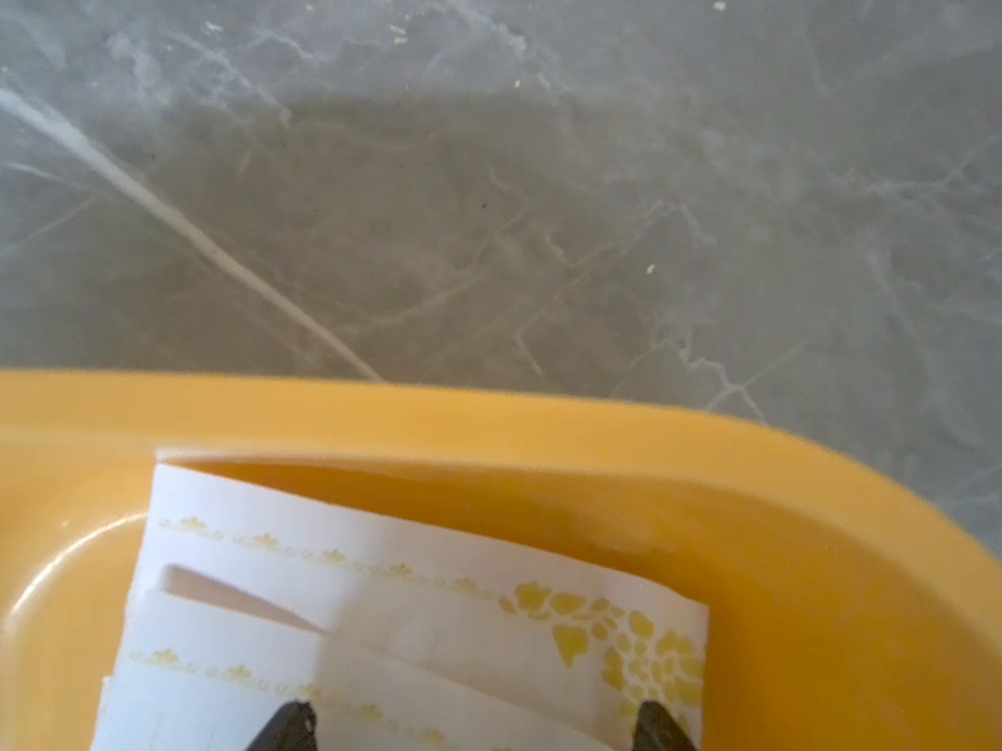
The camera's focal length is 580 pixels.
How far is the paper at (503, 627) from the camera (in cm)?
9.0
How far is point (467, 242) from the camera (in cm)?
12.0
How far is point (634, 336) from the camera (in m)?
0.120
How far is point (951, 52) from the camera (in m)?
0.125
